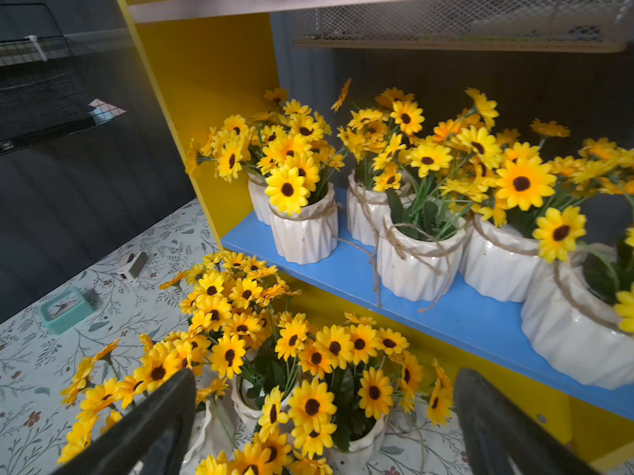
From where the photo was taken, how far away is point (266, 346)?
0.332 m

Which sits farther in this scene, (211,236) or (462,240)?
(211,236)

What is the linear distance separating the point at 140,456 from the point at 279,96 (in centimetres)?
41.7

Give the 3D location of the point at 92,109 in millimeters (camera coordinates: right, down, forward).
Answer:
(-389, -208, 480)

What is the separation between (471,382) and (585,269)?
0.715 feet

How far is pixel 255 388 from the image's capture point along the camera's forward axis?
31.2cm

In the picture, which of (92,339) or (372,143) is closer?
(372,143)

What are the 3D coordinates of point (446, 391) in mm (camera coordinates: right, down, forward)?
(124, 136, 249)

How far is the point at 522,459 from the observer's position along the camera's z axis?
6.1cm

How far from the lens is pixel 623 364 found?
19.6 cm

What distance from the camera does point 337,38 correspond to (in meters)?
0.387

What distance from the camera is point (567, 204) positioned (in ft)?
0.620

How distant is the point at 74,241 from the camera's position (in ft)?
2.119

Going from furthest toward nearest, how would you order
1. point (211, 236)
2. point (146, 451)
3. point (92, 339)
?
point (211, 236) → point (92, 339) → point (146, 451)

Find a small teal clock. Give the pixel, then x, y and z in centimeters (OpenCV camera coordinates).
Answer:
(66, 307), at (-45.1, 11.8, 50.8)

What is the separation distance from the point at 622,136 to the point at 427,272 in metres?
0.383

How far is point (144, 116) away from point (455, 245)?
77.8 cm

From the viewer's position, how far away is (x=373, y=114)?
0.291 m
